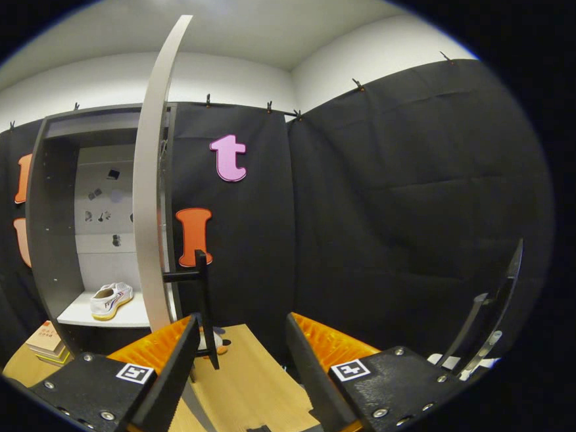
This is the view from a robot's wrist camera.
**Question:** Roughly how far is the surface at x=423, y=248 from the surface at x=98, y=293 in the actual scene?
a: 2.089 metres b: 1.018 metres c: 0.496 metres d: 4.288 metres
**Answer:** b

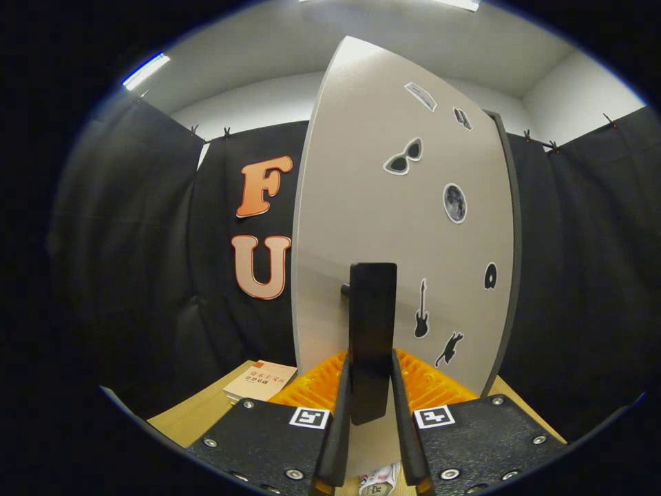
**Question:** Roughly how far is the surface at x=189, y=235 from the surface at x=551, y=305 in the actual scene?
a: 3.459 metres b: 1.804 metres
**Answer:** b

